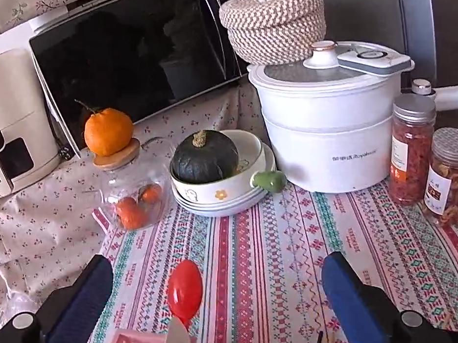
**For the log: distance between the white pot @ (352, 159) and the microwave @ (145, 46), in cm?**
41.2 centimetres

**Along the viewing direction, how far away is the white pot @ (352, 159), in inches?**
14.8 inches

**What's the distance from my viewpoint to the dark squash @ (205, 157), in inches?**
17.1 inches

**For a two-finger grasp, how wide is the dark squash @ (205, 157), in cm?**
10.1 centimetres

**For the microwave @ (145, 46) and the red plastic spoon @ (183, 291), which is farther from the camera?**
the microwave

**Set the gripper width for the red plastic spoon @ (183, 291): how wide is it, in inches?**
0.9 inches

